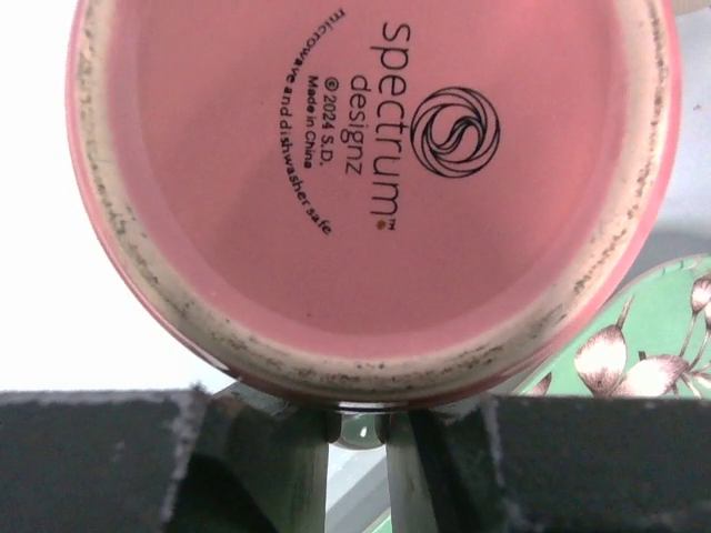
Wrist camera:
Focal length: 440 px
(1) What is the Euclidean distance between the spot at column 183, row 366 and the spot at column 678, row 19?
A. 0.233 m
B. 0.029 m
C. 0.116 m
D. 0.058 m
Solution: A.
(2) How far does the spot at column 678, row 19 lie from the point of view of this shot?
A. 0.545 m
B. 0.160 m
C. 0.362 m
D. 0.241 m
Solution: B.
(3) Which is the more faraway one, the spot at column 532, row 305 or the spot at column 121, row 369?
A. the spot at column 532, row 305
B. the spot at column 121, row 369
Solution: B.
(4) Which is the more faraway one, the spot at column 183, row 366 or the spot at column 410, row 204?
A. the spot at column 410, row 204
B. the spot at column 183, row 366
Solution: B.
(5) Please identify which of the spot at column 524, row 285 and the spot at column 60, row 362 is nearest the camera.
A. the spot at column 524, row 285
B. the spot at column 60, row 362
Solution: A.
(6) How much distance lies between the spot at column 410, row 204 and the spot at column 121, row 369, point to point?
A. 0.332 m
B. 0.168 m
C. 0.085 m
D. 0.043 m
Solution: B.
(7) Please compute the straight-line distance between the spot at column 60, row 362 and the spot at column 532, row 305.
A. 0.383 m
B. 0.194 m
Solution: B.
